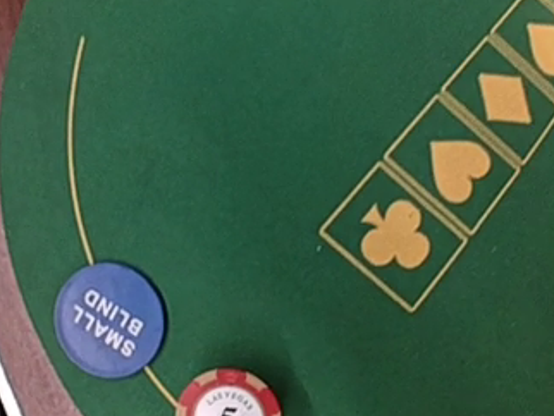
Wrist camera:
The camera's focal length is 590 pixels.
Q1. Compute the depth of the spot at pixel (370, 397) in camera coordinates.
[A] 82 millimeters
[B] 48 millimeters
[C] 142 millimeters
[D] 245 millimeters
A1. D

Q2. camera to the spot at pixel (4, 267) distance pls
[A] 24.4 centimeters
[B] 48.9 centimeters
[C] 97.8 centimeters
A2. A

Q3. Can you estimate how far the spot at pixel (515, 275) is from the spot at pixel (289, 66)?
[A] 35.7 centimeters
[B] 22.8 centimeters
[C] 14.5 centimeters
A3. C

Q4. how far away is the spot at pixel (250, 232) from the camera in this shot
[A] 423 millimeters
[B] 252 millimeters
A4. B

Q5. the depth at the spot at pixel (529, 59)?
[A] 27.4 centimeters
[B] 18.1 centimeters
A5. A

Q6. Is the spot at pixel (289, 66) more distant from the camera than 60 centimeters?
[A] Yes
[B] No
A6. B

